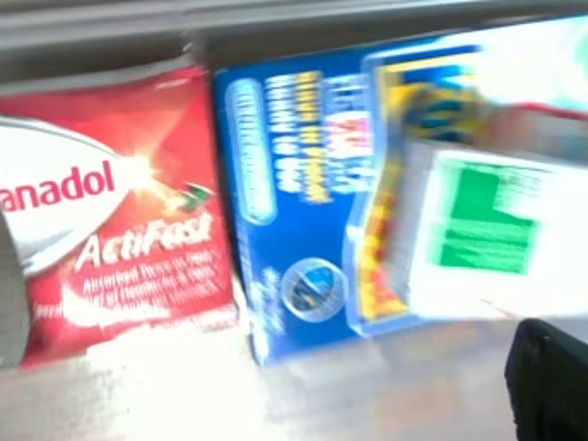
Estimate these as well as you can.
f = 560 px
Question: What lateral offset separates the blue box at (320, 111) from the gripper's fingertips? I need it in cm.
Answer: From here, 3 centimetres to the right.

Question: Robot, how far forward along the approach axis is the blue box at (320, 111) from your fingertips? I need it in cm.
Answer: Approx. 9 centimetres.

